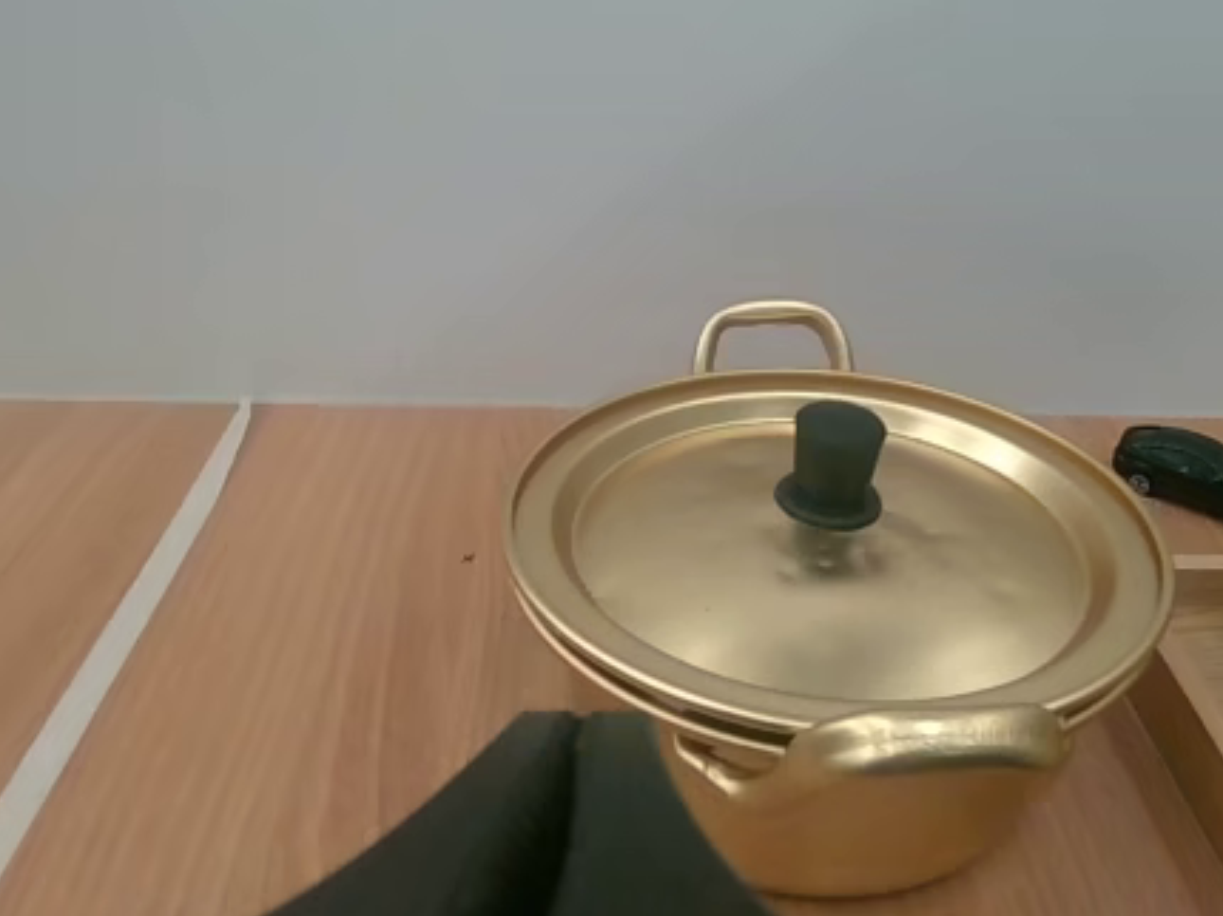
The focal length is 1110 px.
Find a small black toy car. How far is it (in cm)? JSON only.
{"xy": [1184, 467], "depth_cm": 43.8}
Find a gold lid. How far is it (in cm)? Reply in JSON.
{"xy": [1008, 576], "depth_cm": 27.2}
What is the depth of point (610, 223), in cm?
45.5
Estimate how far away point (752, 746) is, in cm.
22.5
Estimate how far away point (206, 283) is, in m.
0.46
